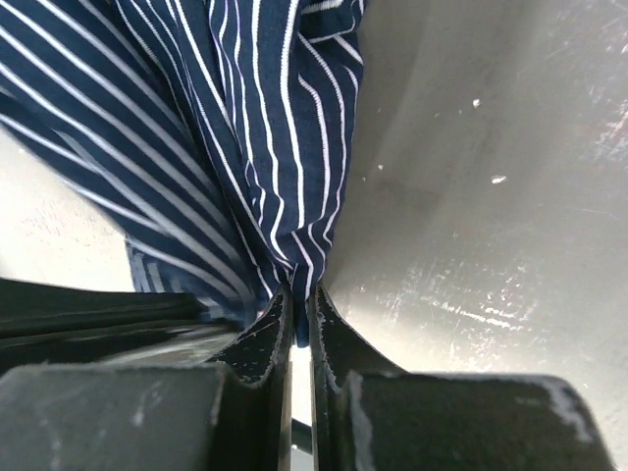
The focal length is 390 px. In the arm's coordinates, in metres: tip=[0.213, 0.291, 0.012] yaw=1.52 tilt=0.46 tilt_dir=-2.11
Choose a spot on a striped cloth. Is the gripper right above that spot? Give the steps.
Striped cloth: at (197, 117)
Spot straight below the gripper: (307, 285)
Error right in the image ~ -0.023 m
Error up in the image ~ 0.071 m
Image right, in the arm's axes = (cos(yaw), sin(yaw)) = (cos(1.52), sin(1.52)) = (0.051, 0.999)
Image up, in the arm's axes = (-sin(yaw), cos(yaw)) = (-0.999, 0.051)
Move = error right * image right + error up * image up = -0.023 * (0.051, 0.999) + 0.071 * (-0.999, 0.051) = (-0.072, -0.019) m
Goal = tip + move = (0.213, 0.291) + (-0.072, -0.019) = (0.141, 0.272) m
Distance to move = sqrt((-0.072)**2 + (-0.019)**2) = 0.074 m
Lined up (within 0.02 m)? 0.074 >= 0.02, so no
